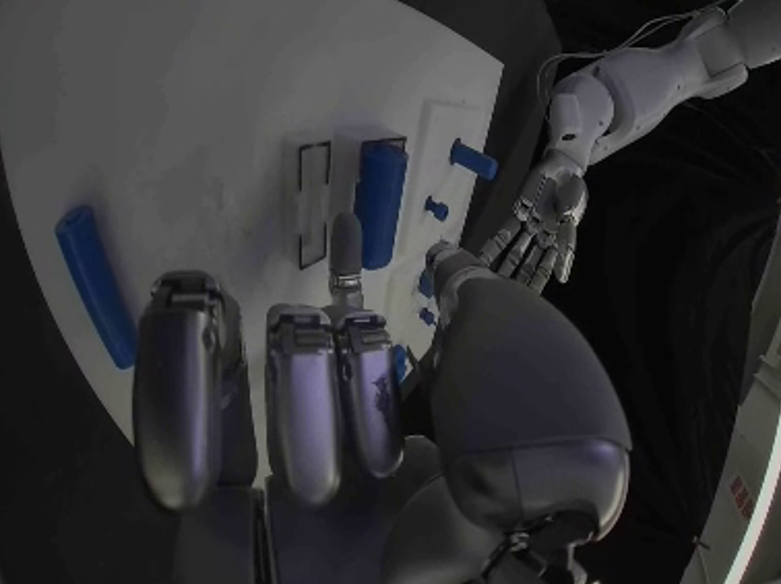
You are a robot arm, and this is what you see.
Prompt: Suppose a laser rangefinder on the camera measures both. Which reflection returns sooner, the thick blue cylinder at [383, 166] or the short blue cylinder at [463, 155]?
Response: the thick blue cylinder

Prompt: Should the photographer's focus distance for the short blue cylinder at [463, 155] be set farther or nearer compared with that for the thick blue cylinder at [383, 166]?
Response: farther

